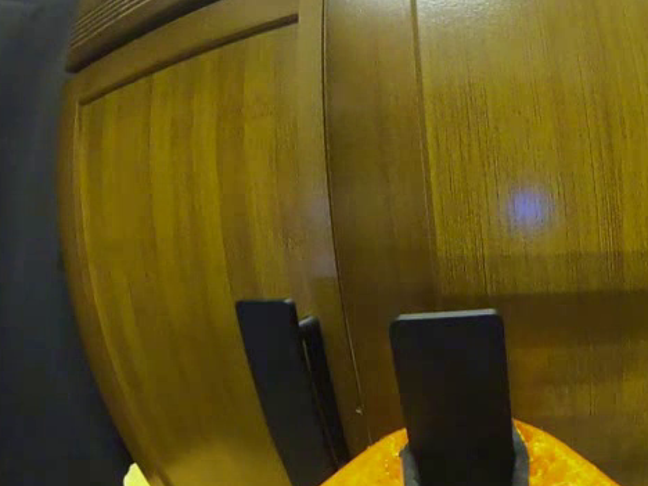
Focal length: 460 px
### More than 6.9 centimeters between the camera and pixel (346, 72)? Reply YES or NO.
YES

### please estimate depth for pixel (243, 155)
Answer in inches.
Looks like 8.7 inches.

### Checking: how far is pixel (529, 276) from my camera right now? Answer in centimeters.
14.5 centimeters from the camera.

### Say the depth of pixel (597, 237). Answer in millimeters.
Close to 132 millimeters.

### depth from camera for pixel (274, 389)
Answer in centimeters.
It's 17.3 centimeters away.

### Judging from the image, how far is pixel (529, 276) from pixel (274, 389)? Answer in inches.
approx 4.4 inches

